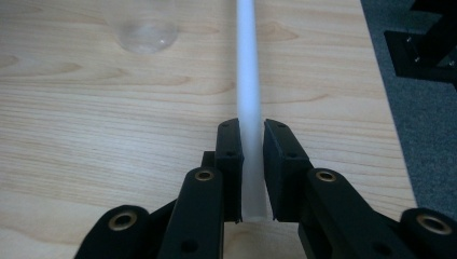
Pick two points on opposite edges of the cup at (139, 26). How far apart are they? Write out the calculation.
Real size ≈ 4.7 cm
Edges: (110, 26), (176, 26)
Apparent size = 176 − 110 = 66 px
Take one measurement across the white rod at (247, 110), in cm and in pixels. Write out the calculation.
Real size ≈ 1.1 cm
Edges: (238, 111), (260, 110)
Apparent size = √((260 − 238)² + (111 − 110)²) = 22 px
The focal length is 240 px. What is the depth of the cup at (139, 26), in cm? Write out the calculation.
Depth = focal length × real size ÷ apparent size = 240 × 4.7 ÷ 66 = 17.1 cm
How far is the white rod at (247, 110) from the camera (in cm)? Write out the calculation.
Depth = focal length × real size ÷ apparent size = 240 × 1.1 ÷ 22 = 12.0 cm
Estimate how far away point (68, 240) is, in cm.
11.3
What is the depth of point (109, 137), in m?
0.143
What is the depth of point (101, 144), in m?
0.141
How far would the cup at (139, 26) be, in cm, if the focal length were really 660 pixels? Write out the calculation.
Depth = focal length × real size ÷ apparent size = 660 × 4.7 ÷ 66 = 47.0 cm
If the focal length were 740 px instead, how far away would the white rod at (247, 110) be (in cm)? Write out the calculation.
Depth = focal length × real size ÷ apparent size = 740 × 1.1 ÷ 22 = 37.0 cm
